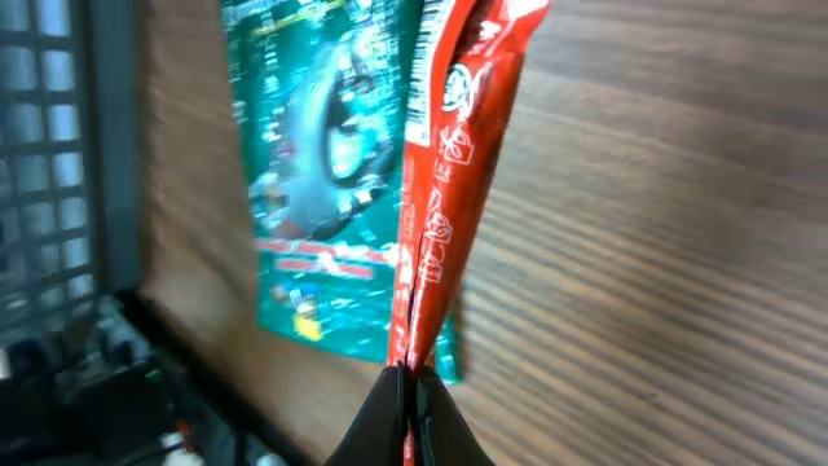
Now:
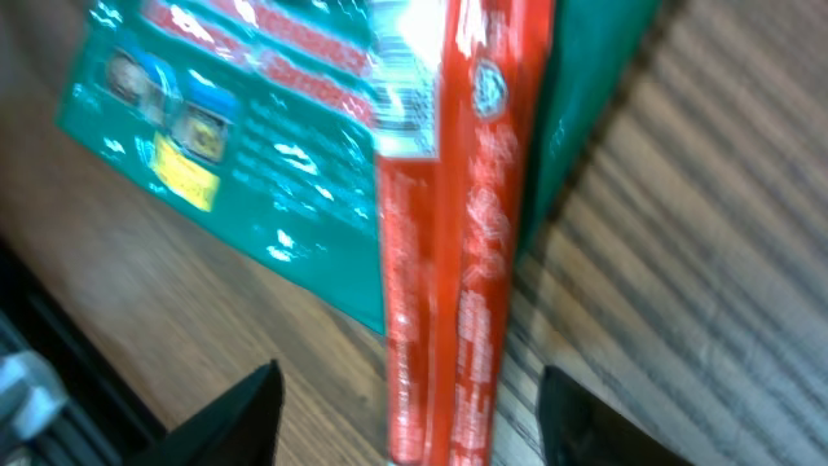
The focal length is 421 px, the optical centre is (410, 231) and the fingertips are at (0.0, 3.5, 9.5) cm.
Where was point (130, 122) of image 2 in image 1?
[282, 311]
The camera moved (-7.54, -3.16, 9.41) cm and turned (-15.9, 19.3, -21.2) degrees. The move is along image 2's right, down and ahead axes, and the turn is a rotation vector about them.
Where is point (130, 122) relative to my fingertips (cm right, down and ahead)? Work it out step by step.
In image 1: (282, 311)
Lens distortion: small, but the shift is too small to rely on once the turn is undone
Depth by eye ≈ 12.0 cm
Right of the camera ≈ -8.1 cm
Down from the camera ≈ -3.2 cm
From the fingertips = (right, down, depth) - fingertips = (-8.1, -3.2, 12.0) - (0.0, 3.5, 9.5) = (-8.1, -6.7, 2.5) cm
Would the fingertips close on that exact spot? no
